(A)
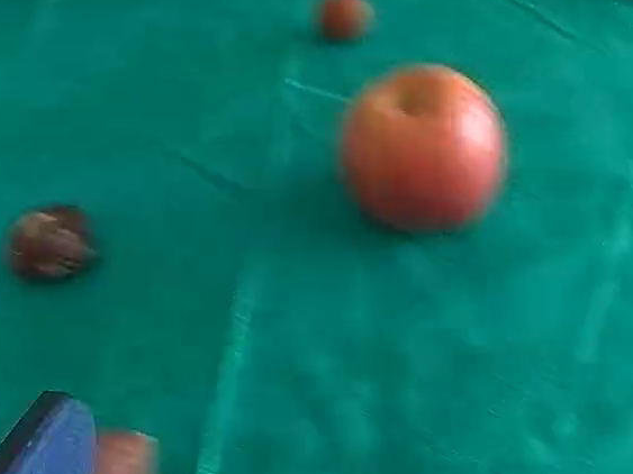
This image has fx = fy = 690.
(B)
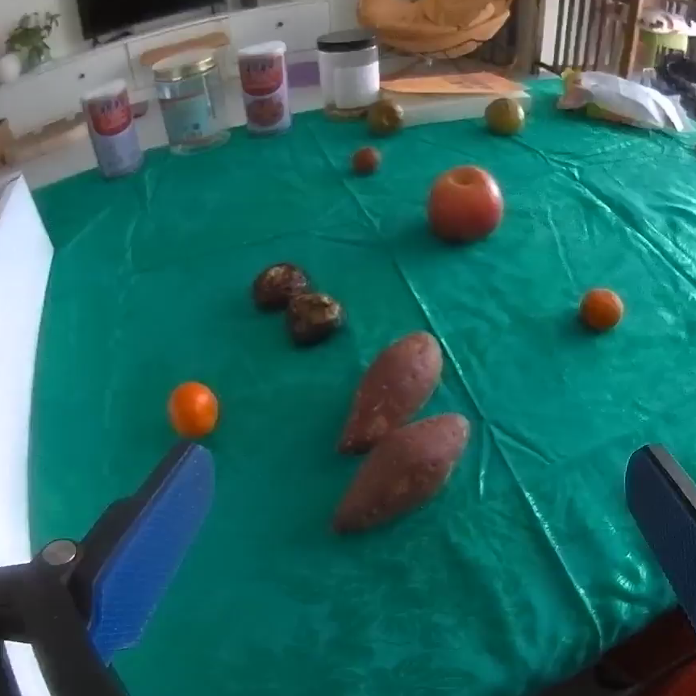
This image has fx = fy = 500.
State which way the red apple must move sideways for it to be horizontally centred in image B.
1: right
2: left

2: left

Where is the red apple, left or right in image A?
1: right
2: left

1: right

